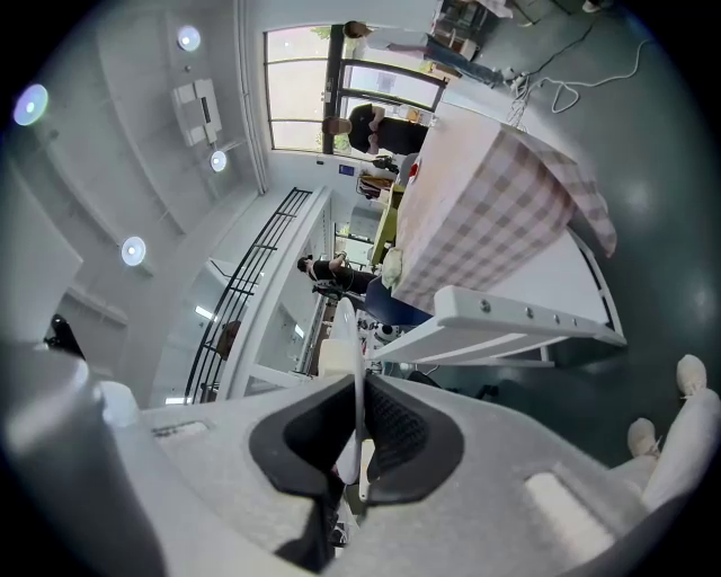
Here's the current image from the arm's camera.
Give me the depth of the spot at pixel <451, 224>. 37.3 centimetres
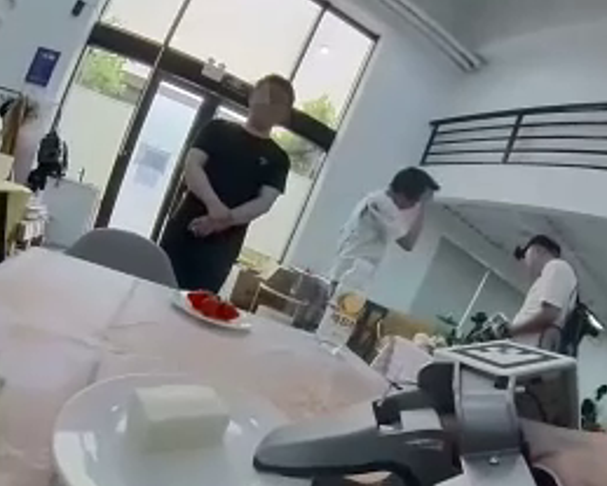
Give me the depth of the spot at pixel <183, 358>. 36.4 centimetres
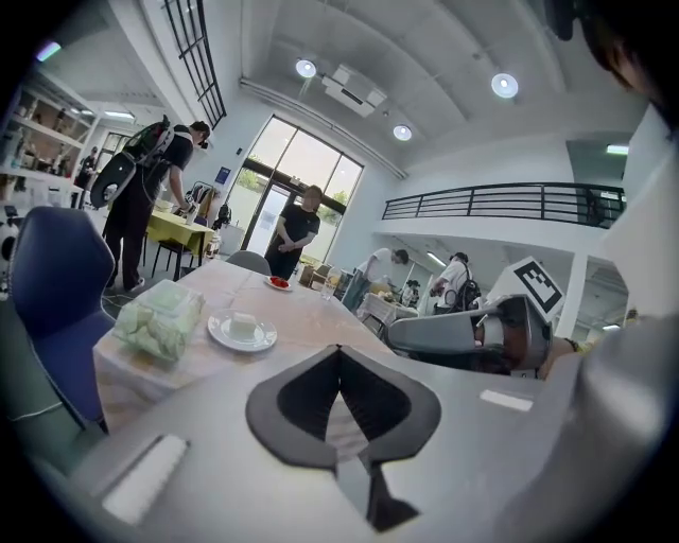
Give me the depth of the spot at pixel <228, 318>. 31.0 centimetres
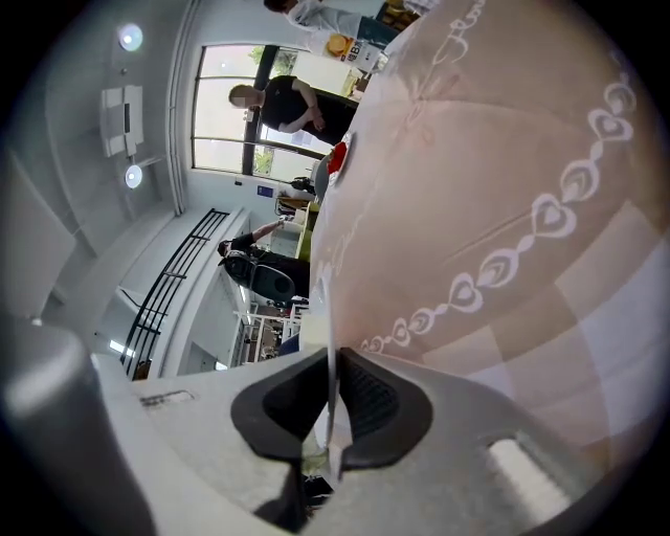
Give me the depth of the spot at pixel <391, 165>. 13.8 centimetres
